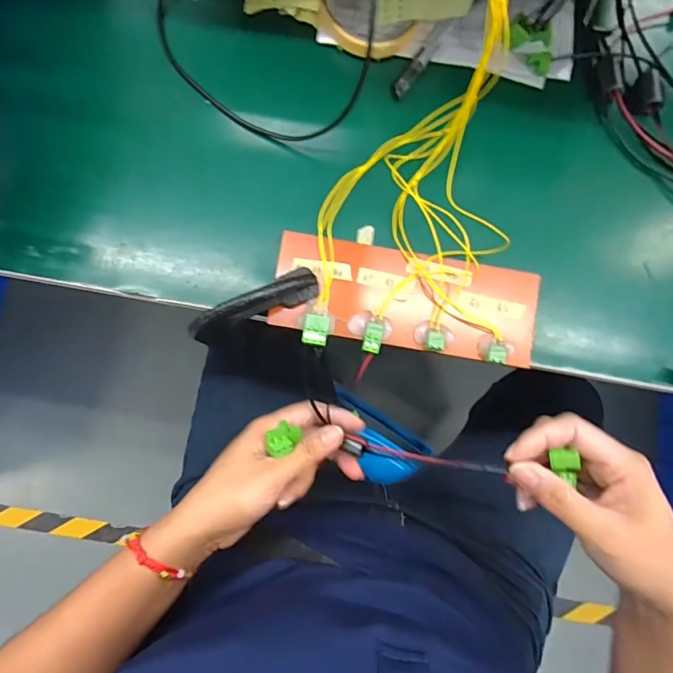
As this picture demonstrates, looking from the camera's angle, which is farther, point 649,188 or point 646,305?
point 646,305

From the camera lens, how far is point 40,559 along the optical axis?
1.182 metres

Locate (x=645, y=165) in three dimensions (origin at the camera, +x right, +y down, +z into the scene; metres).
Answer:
(0.261, -0.145, 0.374)

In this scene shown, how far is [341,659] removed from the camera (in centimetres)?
22.6

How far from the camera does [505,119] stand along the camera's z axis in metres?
0.427

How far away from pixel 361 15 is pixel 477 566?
0.509m

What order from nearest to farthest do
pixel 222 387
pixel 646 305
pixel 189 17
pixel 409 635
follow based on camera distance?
pixel 409 635
pixel 189 17
pixel 646 305
pixel 222 387

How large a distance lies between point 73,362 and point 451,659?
104.3 centimetres

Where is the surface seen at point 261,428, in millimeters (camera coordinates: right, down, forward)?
(-59, 72, 346)

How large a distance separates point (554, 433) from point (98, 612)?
1.101ft

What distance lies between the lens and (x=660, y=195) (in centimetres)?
38.1

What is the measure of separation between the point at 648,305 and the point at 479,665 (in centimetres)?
36.1

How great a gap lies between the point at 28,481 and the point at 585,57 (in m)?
1.245

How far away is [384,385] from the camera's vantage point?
3.498ft

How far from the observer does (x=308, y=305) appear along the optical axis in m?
0.325

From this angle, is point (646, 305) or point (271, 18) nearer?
point (271, 18)

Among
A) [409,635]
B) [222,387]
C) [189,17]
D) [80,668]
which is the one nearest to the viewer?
[409,635]

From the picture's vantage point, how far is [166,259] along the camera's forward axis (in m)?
0.339

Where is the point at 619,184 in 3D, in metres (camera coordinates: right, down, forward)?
(0.257, -0.138, 0.401)

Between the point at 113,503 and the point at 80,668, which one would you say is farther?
the point at 113,503

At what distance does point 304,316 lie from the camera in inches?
12.68

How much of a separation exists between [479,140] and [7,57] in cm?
42.7

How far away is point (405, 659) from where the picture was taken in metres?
0.236
